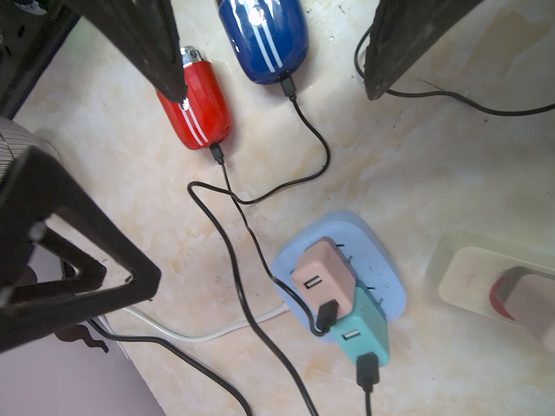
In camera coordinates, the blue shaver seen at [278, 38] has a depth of 0.160m.
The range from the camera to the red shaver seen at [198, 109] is 0.193m.
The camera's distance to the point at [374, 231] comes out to 0.206m.
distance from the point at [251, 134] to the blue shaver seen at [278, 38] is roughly 0.077m
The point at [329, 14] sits 0.175m from the camera.
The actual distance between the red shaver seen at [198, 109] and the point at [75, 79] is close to 0.186m.
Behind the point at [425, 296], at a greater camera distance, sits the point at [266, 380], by 0.095m.
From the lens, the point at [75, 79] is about 0.265m away.
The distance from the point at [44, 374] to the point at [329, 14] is 0.580m.
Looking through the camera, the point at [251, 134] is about 0.218m away.
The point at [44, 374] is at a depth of 0.356m.
